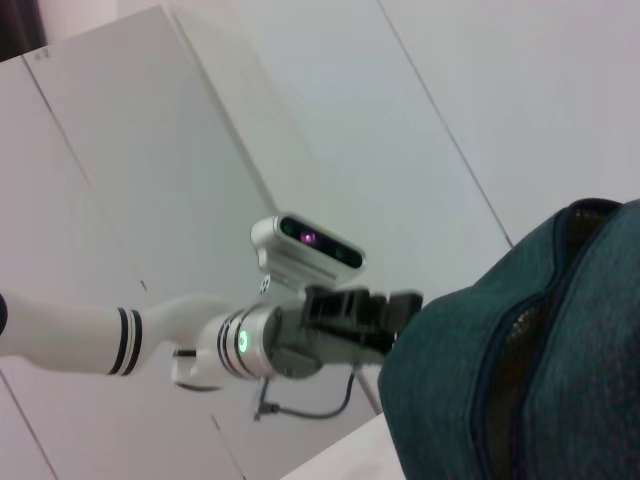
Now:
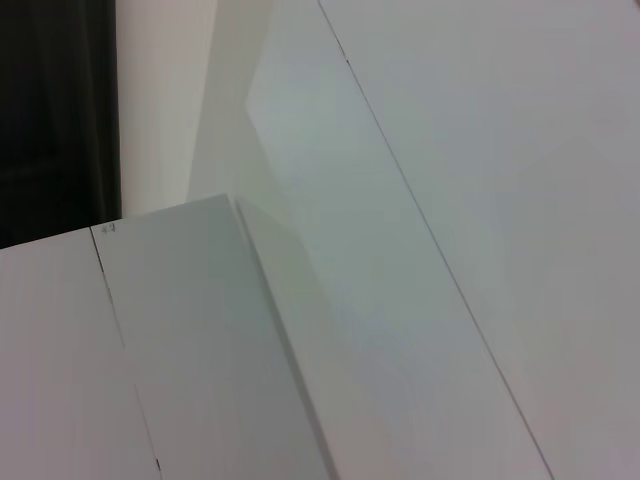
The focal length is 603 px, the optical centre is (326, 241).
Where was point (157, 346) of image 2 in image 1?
[118, 172]
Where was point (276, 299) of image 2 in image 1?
[231, 113]
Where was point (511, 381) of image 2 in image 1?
[462, 146]
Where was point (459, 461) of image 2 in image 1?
[418, 230]
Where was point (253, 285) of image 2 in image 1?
[205, 102]
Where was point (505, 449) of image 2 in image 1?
[458, 210]
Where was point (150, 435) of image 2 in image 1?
[128, 255]
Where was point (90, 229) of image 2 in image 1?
[22, 57]
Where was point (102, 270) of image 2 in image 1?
[45, 99]
